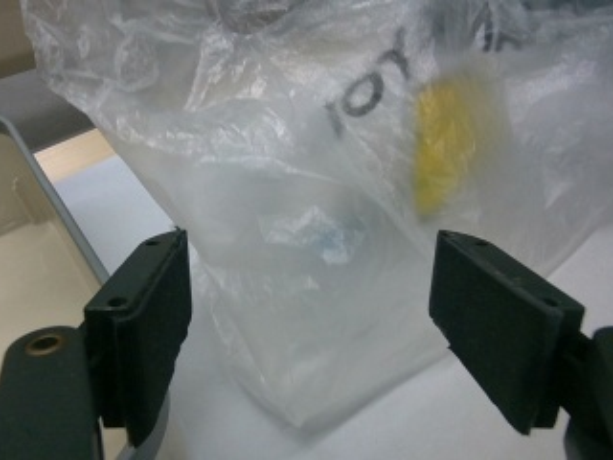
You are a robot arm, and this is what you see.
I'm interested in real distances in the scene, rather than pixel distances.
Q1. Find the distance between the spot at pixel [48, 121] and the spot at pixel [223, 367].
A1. Roughly 78 in.

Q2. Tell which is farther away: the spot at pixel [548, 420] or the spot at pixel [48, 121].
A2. The spot at pixel [48, 121].

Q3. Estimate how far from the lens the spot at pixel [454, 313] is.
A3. Roughly 4 in.

